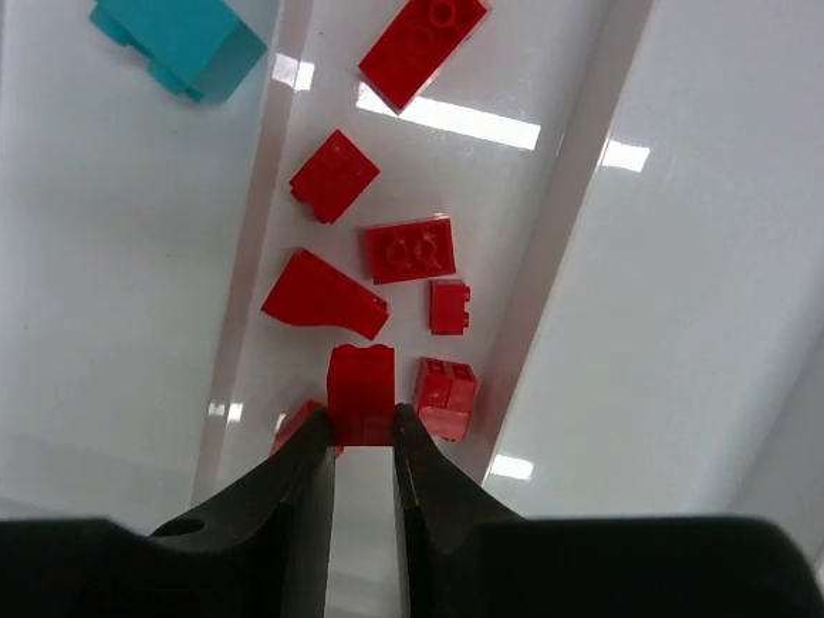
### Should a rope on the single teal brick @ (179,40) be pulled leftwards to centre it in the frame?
no

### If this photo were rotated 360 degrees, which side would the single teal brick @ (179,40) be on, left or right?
left

